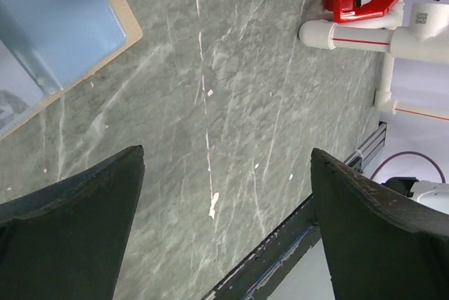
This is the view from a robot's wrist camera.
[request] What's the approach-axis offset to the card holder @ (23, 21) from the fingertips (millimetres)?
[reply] The approach-axis offset between the TCP and the card holder @ (23, 21) is 81 millimetres.
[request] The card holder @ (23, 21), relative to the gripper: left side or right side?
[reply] Horizontally, the card holder @ (23, 21) is offset from the gripper to the left.
